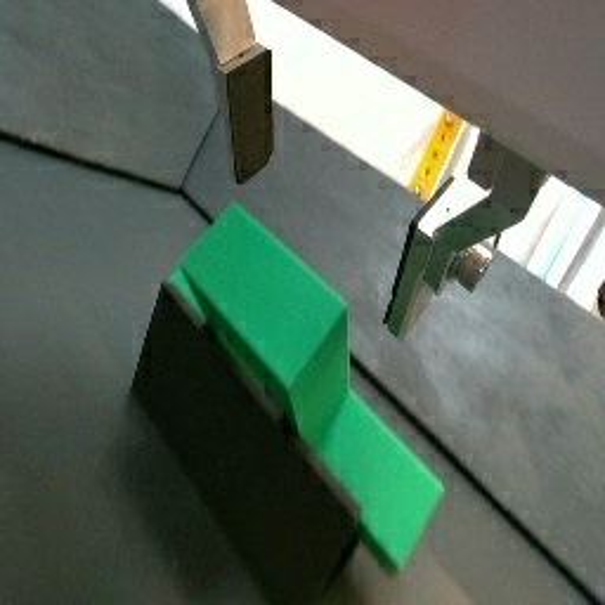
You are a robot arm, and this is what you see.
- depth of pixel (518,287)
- 15.7 inches
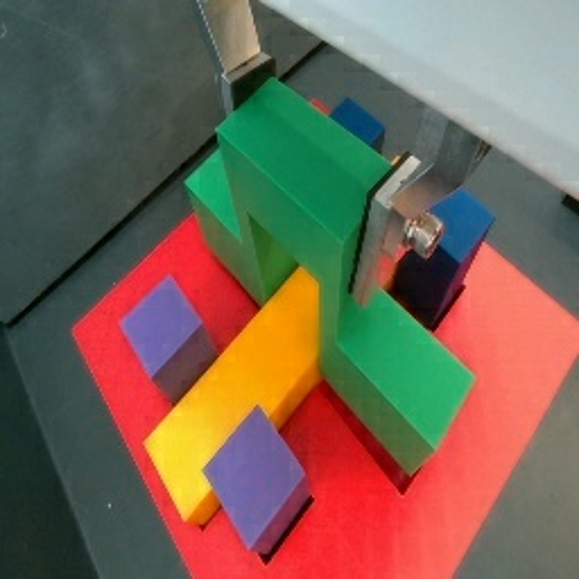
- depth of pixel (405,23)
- 2.5 inches
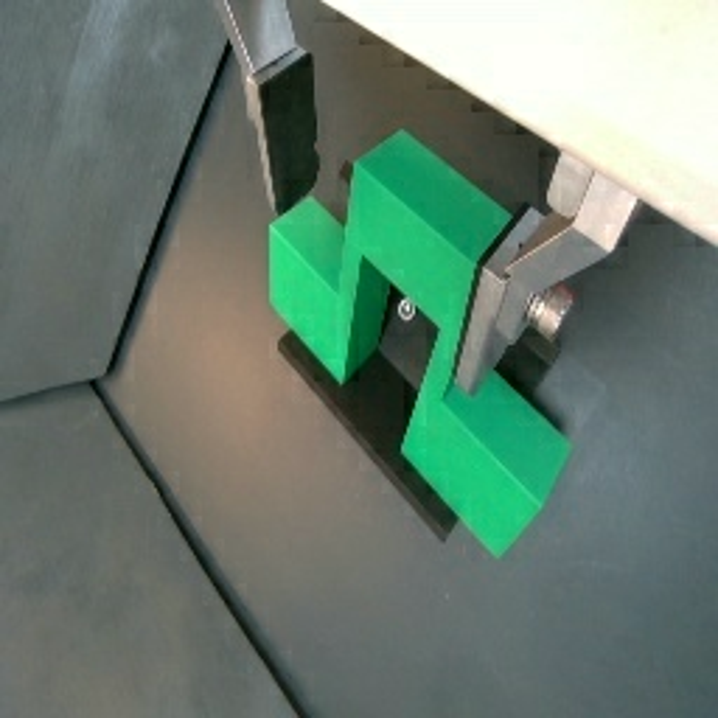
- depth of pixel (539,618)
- 8.8 inches
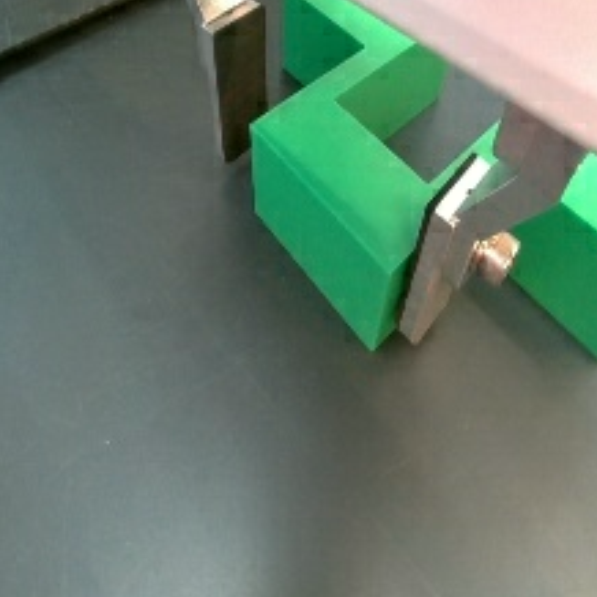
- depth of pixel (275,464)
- 4.7 inches
